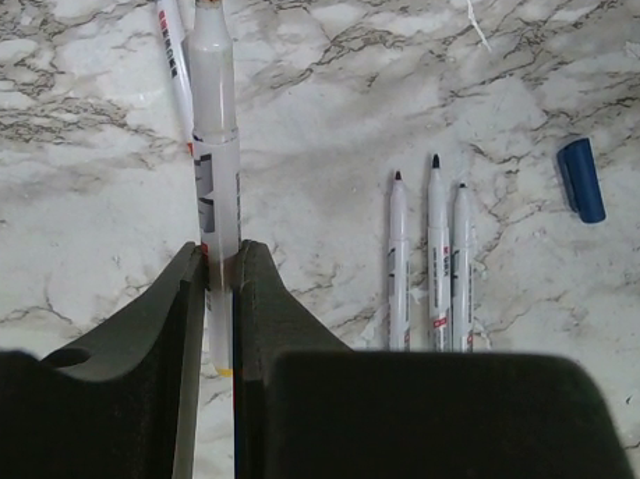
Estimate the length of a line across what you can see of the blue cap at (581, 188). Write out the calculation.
Real span ≈ 4.2 cm
Endpoints: (572, 142), (589, 223)
Span in pixels = √((589 - 572)² + (223 - 142)²) = 83 px
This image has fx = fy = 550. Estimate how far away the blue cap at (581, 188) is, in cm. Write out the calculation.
Depth = focal length × real span / span in pixels = 550 × 4.2 / 83 = 27.8 cm
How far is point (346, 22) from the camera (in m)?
0.258
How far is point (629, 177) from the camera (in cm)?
27.4
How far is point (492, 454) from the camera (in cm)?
3.0
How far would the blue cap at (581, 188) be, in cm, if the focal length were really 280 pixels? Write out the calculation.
Depth = focal length × real span / span in pixels = 280 × 4.2 / 83 = 14.2 cm
